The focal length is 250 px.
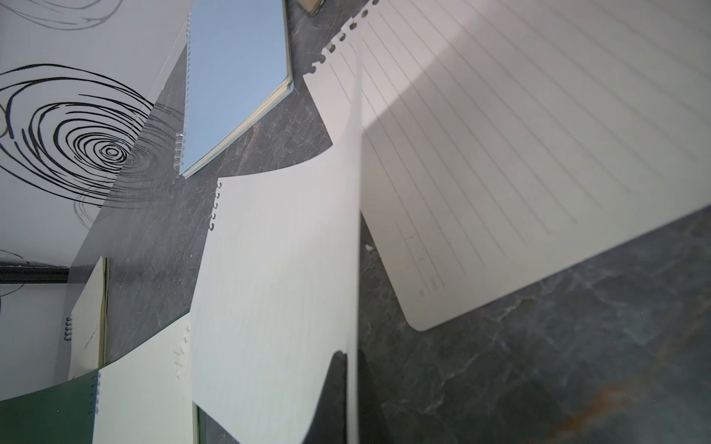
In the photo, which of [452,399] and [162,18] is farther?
[162,18]

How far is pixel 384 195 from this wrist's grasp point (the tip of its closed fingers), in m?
0.077

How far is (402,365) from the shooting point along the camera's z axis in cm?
11.3

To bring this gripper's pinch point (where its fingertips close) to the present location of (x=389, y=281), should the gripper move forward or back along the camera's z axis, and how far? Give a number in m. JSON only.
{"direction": "forward", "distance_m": 0.029}

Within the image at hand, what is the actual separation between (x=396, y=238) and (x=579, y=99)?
3.37 inches

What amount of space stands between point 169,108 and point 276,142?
1.013 ft

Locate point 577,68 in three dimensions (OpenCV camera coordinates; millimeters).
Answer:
(86, -54, 93)

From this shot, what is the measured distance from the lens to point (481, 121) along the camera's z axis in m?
0.110

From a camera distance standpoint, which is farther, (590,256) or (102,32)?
(102,32)

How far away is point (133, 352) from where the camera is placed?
29.8cm

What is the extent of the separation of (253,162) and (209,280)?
4.20 inches

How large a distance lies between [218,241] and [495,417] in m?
0.227

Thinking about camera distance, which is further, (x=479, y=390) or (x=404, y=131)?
(x=404, y=131)

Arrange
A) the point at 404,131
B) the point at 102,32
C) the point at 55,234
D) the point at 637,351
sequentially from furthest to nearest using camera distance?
the point at 55,234
the point at 102,32
the point at 404,131
the point at 637,351

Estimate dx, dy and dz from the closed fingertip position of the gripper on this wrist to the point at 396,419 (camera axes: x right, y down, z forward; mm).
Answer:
(21, 32, 15)

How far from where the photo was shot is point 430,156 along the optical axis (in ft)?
0.400

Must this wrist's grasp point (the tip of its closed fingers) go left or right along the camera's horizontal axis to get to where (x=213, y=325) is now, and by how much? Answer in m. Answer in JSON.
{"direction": "left", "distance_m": 0.112}

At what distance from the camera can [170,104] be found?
39.1 centimetres

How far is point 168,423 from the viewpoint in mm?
218

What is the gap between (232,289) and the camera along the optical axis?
19.8 cm

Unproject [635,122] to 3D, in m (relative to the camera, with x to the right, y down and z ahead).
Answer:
(0.095, -0.030, 0.082)

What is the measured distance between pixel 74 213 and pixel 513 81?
882mm

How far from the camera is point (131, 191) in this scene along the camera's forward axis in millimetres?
436

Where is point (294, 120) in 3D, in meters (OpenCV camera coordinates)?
(-0.042, -0.074, 0.194)

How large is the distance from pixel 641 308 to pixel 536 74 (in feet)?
0.281

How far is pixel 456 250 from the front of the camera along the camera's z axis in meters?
0.107

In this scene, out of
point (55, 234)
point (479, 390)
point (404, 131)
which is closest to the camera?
point (479, 390)
